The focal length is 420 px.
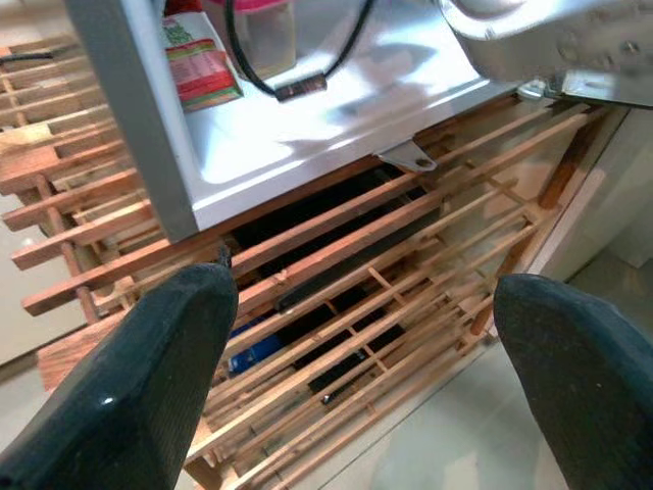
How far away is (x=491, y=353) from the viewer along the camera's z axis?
894mm

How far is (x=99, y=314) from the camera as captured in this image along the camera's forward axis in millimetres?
252

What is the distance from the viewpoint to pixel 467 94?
385 mm

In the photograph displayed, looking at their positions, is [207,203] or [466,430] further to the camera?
[466,430]

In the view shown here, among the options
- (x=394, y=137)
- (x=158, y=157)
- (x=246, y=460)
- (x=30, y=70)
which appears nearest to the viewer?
(x=158, y=157)

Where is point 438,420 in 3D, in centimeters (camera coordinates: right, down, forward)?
(21.1, 34.2, 81.9)

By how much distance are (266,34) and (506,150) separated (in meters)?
0.232

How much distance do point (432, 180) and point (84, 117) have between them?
331mm

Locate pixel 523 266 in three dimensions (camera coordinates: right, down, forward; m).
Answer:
(0.328, 0.032, 0.704)

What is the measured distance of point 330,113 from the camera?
1.071ft

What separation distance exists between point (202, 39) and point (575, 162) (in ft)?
1.568

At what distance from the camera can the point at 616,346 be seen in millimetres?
64

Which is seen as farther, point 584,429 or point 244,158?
point 244,158

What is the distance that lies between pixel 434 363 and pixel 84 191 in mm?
755

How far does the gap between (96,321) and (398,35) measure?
375 millimetres

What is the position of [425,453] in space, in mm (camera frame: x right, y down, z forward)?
(179, 393, 785)

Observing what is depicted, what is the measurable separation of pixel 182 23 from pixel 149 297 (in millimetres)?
279

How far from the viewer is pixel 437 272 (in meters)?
0.535

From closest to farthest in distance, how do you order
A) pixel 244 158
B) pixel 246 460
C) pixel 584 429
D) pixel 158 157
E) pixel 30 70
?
pixel 584 429, pixel 158 157, pixel 244 158, pixel 30 70, pixel 246 460

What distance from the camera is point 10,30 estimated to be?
0.478m

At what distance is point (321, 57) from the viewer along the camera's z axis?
1.238 feet

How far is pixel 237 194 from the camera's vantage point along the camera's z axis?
0.925ft

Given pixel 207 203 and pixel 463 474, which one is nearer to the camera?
pixel 207 203
